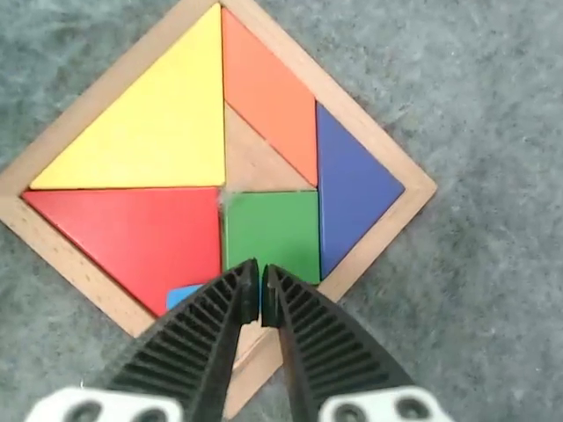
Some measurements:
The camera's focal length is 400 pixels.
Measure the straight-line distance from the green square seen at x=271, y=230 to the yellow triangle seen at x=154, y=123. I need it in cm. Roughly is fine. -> 6 cm
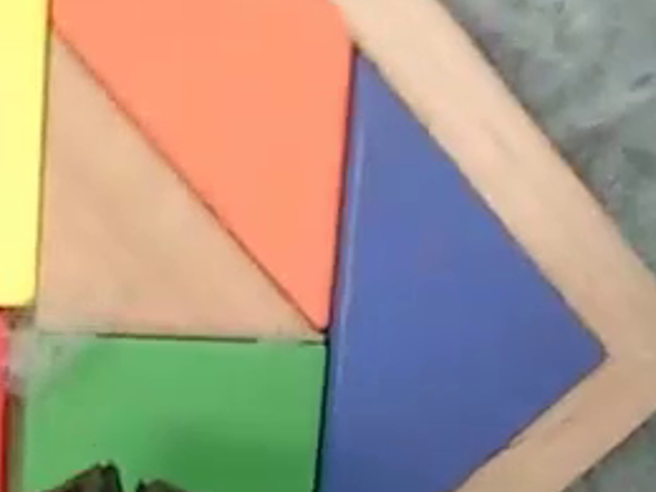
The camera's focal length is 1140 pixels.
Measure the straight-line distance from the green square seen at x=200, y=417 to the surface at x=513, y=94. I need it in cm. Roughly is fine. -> 6 cm
